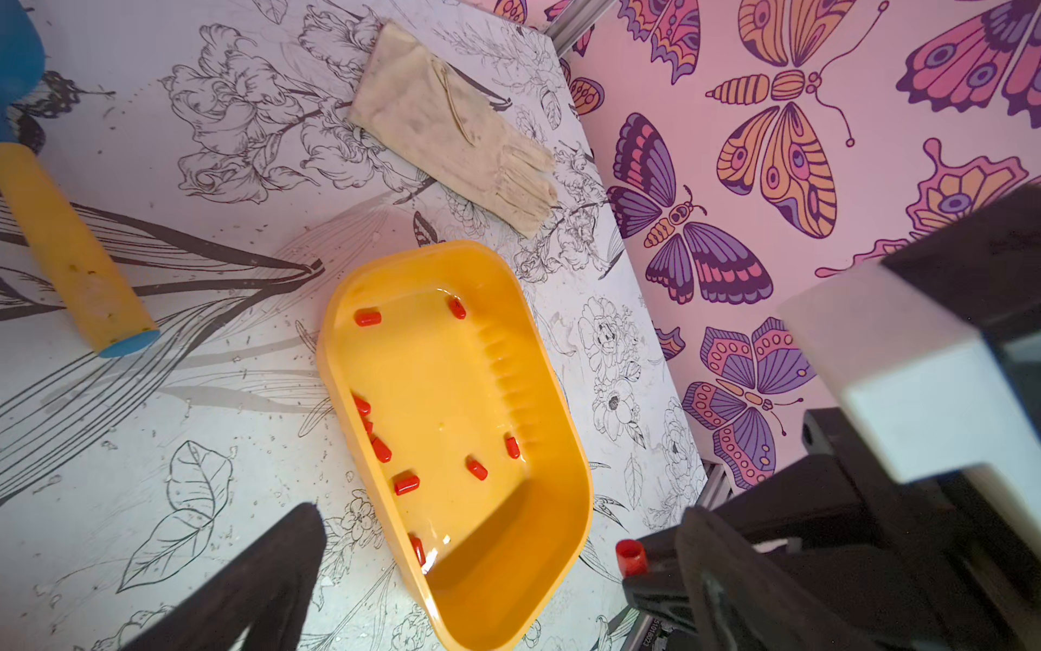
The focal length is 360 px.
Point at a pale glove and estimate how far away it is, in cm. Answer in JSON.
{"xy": [417, 107], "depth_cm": 36.3}
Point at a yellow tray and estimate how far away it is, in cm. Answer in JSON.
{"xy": [457, 381], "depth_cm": 32.3}
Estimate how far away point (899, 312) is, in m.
0.070
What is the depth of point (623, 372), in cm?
50.3
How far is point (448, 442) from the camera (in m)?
0.303
